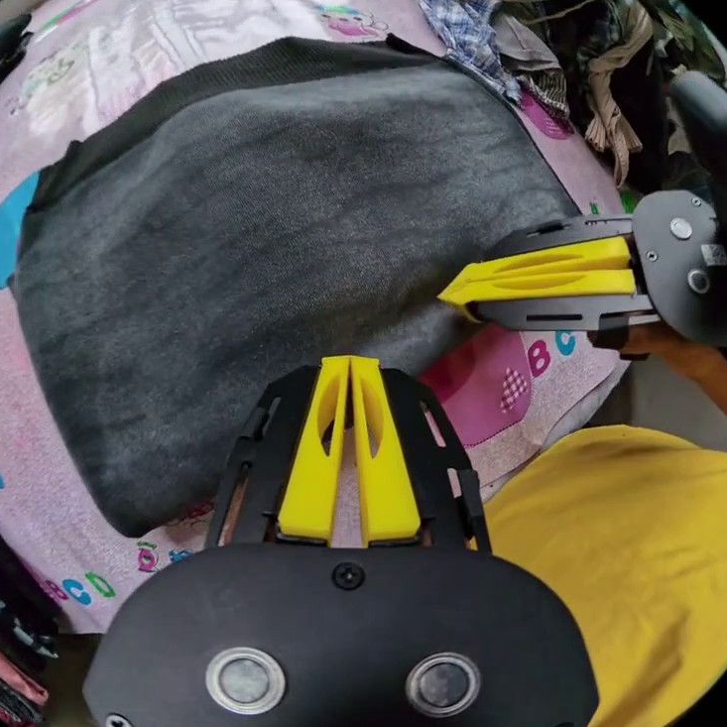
sensor-to-spot at pixel 419,219 distance: 24.1 centimetres.
depth reading for the spot at pixel 360,291: 22.5 centimetres.
excess range of the spot at pixel 308,147 relative to the spot at pixel 103,335: 3.1 centimetres.
proximity winner the spot at pixel 154,340 vs the spot at pixel 336,558: The spot at pixel 336,558.
the spot at pixel 308,147 / the spot at pixel 176,182 distance: 12.3 centimetres.
the spot at pixel 176,182 z distance from camera: 17.8 centimetres.
